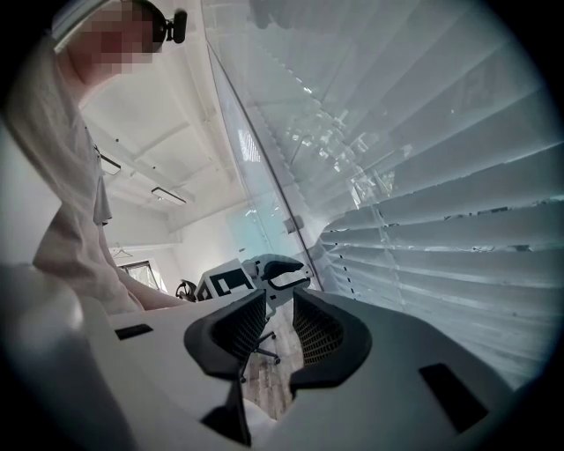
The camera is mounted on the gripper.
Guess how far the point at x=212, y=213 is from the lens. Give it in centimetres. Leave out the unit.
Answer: 438.0
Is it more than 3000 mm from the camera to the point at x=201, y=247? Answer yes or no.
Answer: Yes.
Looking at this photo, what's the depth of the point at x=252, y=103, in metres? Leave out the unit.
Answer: 0.263
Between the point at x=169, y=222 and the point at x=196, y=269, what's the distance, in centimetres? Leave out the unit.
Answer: 203.7
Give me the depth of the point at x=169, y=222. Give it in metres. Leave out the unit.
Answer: 4.096
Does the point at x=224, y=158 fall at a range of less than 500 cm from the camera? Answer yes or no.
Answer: Yes.
